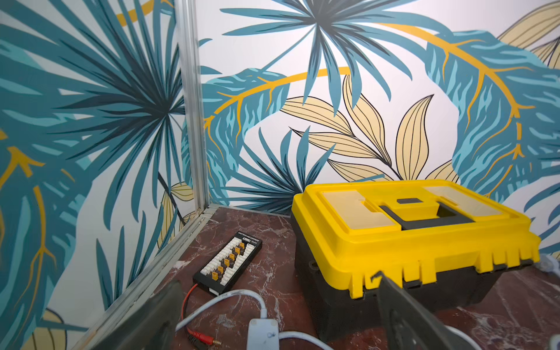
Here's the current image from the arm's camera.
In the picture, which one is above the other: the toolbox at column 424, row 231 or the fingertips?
the toolbox at column 424, row 231
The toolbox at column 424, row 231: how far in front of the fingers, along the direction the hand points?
13.1 cm
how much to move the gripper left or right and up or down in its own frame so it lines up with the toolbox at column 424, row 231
18.6 cm right, 8.7 cm down
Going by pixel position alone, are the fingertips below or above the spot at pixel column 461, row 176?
below
